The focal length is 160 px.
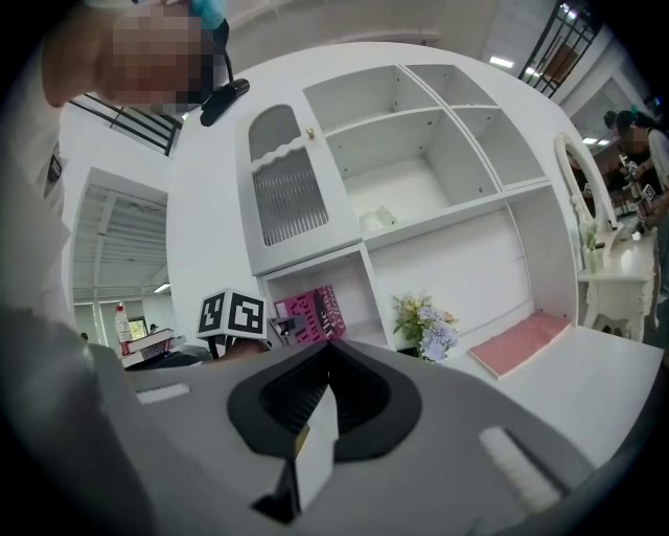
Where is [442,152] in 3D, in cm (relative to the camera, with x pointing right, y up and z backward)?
(38.3, 39.9, -42.0)

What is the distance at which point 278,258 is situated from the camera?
37.4cm

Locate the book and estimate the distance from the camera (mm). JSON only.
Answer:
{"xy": [310, 311], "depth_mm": 385}

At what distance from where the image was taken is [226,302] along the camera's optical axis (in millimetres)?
172

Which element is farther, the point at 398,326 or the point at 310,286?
the point at 310,286

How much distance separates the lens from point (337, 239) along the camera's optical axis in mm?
343

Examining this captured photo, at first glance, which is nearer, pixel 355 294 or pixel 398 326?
pixel 398 326

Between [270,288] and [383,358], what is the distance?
38.4 centimetres

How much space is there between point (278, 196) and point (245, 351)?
1.199 ft

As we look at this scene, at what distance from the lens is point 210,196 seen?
70.4 cm

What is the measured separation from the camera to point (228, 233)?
0.65 meters

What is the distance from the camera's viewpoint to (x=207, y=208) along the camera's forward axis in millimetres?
703

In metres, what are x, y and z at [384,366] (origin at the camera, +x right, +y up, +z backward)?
(0.025, -0.050, -0.068)

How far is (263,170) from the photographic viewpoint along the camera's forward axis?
40.5cm

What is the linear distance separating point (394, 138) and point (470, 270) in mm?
546

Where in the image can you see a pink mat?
[521,342]

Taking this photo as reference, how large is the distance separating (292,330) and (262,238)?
9.79 inches

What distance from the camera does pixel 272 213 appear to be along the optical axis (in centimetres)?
39.0
